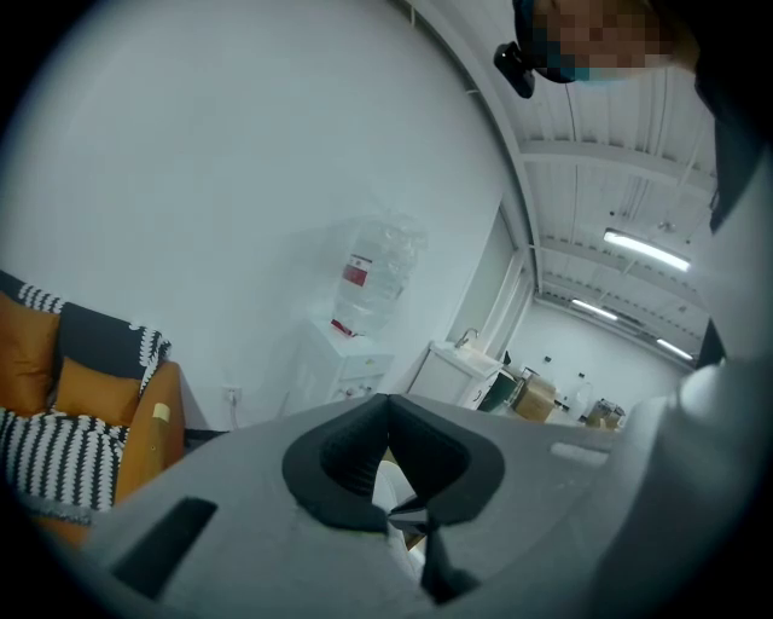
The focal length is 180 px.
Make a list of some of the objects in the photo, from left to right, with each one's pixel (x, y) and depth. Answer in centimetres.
white wall socket: [227, 392], 63.5 cm
white water dispenser: [330, 365], 62.2 cm
clear plastic water jug: [383, 258], 64.8 cm
cardboard box: [536, 401], 246.4 cm

